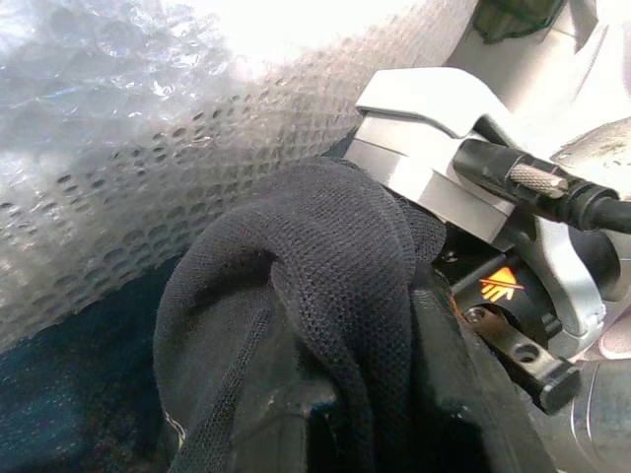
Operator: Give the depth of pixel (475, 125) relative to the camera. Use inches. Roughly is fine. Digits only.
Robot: 4
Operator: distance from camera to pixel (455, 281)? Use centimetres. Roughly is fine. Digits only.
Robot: 12
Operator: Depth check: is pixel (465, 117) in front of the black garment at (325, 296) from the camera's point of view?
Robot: no
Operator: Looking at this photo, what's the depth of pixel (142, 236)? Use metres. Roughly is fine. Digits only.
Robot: 0.15
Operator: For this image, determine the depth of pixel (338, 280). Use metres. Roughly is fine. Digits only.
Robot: 0.06
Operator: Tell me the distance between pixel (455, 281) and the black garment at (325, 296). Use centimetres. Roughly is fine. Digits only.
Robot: 7
